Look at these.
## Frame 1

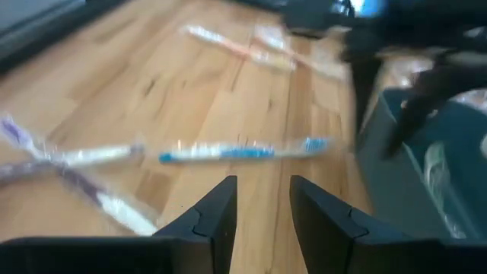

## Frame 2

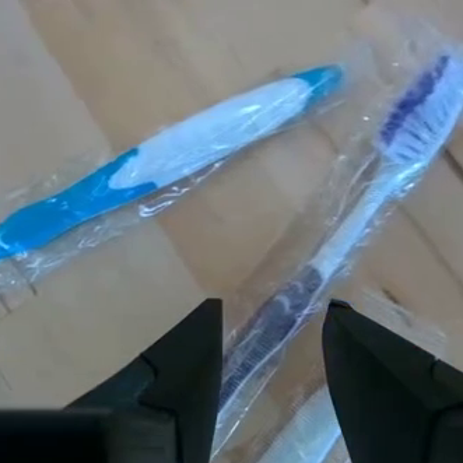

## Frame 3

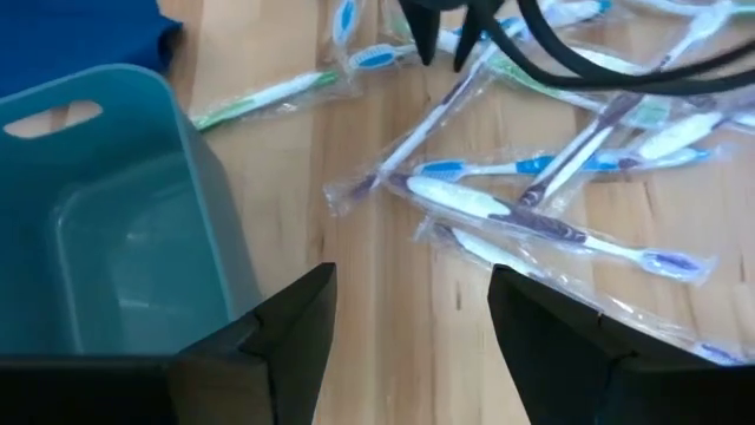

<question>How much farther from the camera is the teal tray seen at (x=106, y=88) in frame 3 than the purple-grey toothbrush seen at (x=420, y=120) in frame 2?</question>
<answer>3.1 in</answer>
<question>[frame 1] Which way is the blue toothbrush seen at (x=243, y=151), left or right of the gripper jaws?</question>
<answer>left</answer>
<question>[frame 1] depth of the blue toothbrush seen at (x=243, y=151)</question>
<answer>10.6 in</answer>
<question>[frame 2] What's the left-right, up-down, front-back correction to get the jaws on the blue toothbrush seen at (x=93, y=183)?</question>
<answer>left by 2.0 in, up by 1.0 in, forward by 1.3 in</answer>
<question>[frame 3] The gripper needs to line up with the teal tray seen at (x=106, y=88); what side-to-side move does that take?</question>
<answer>left by 5.9 in</answer>
